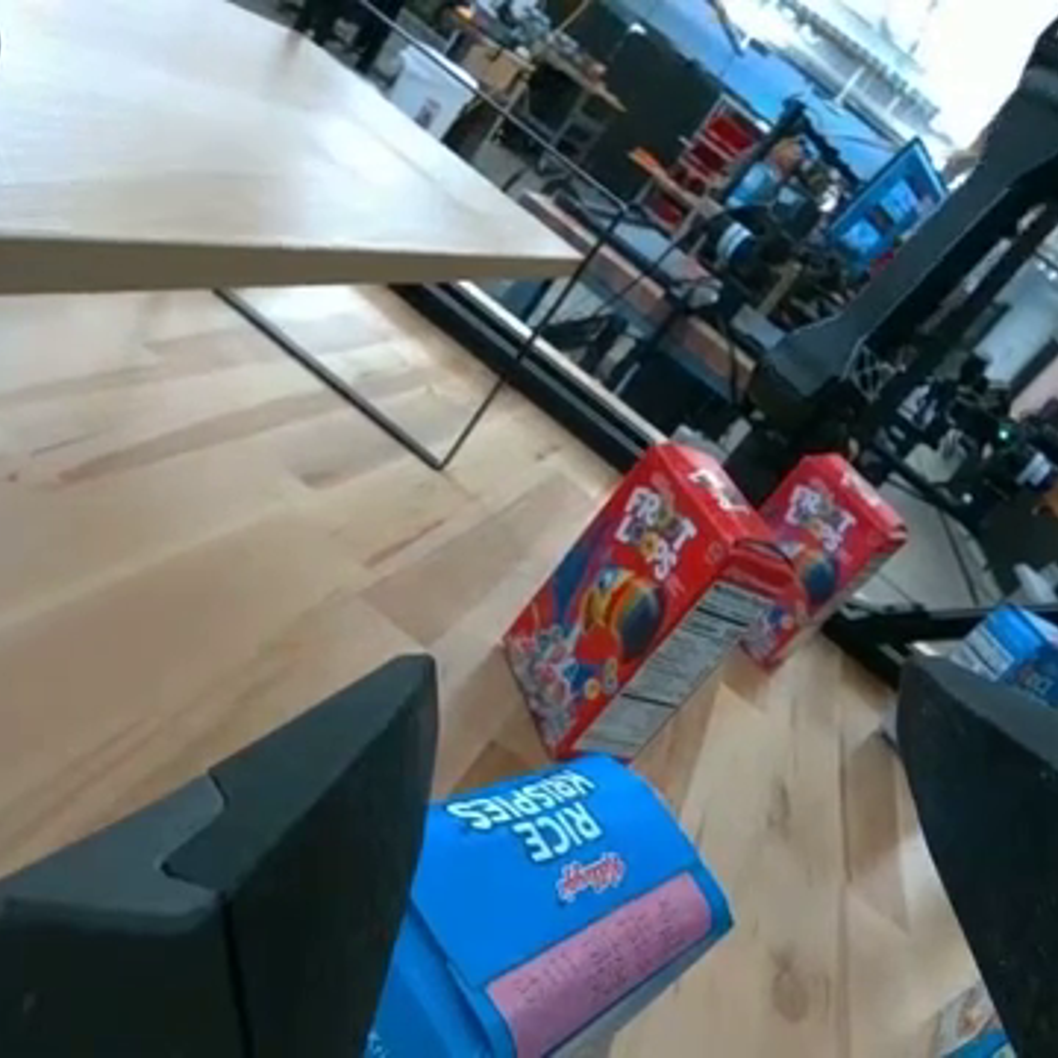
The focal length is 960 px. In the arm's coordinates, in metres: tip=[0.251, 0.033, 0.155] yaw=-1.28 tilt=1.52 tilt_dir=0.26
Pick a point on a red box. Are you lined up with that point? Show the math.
Red box: pixel (668, 577)
Going straight down, the gripper lands at: (467, 951)
Offset right in the picture ≈ 0.072 m
Offset up in the picture ≈ 0.245 m
Picture right, in the arm's axes = (cos(yaw), sin(yaw)) = (cos(-1.28), sin(-1.28)) = (0.287, -0.958)
Picture up, in the arm's axes = (-sin(yaw), cos(yaw)) = (0.958, 0.287)
Move = offset right × picture right + offset up × picture up = 0.072 × (0.287, -0.958) + 0.245 × (0.958, 0.287) = (0.255, 0.001) m
Target = tip + move = (0.251, 0.033) + (0.255, 0.001) = (0.506, 0.034) m
Distance to move = √(0.255² + 0.001²) = 0.255 m
Lined up (within 0.02 m)? 0.255 ≥ 0.02, so no
